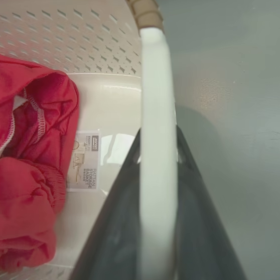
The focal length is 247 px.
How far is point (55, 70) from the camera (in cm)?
21.1
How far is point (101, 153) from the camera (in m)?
0.22
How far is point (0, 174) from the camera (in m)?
0.17
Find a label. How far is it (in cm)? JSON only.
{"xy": [85, 160], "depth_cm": 21.8}
